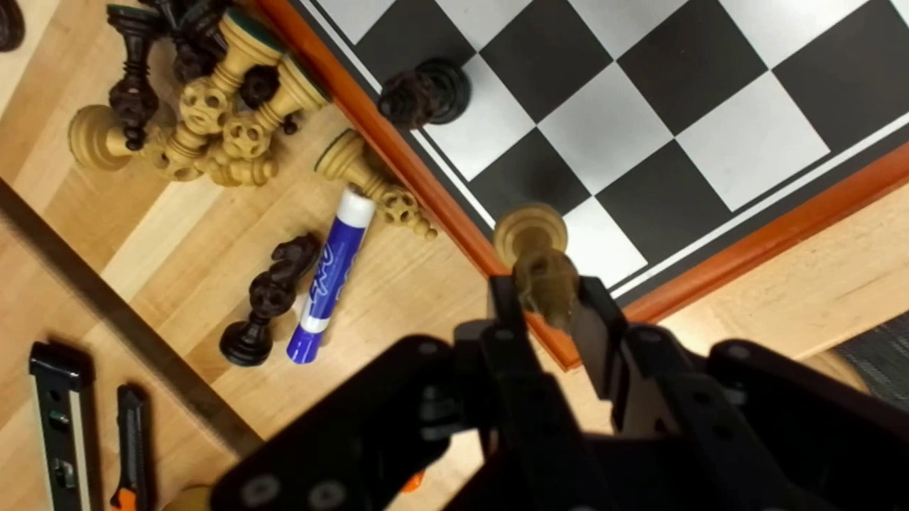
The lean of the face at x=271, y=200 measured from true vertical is 90°.
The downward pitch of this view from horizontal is 64°.
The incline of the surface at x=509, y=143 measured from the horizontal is 1°.
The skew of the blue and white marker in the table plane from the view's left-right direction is 65°.
